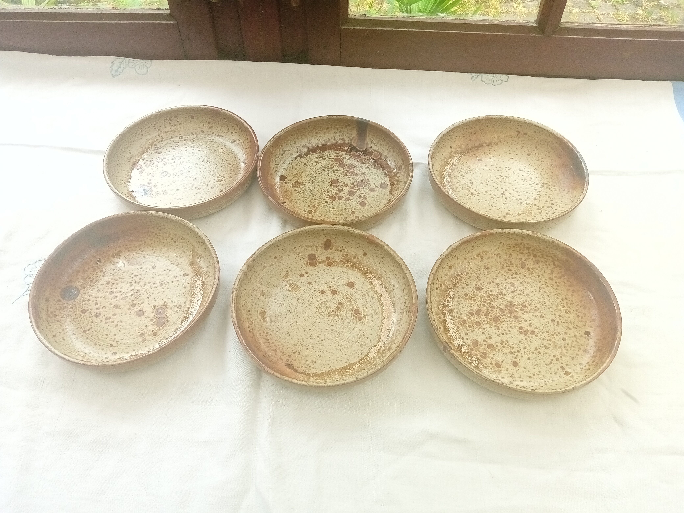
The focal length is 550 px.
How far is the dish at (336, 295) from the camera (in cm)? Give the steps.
Edges: (231, 305), (417, 305)
Physical span: about 20.5 cm
Span in pixels = 417 - 231 = 186 px
Depth = focal length * physical span / span in pixels = 550 * 20.5 / 186 = 60.6 cm
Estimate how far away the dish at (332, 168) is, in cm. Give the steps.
Edges: (257, 172), (412, 172)
Physical span: about 20.5 cm
Span in pixels = 412 - 257 = 155 px
Depth = focal length * physical span / span in pixels = 550 * 20.5 / 155 = 72.7 cm
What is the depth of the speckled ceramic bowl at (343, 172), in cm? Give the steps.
Edges: (257, 172), (413, 172)
Physical span: about 20.6 cm
Span in pixels = 413 - 257 = 156 px
Depth = focal length * physical span / span in pixels = 550 * 20.6 / 156 = 72.6 cm
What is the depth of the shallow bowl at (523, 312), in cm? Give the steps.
Edges: (428, 312), (620, 312)
Physical span: about 21.0 cm
Span in pixels = 620 - 428 = 192 px
Depth = focal length * physical span / span in pixels = 550 * 21.0 / 192 = 60.2 cm
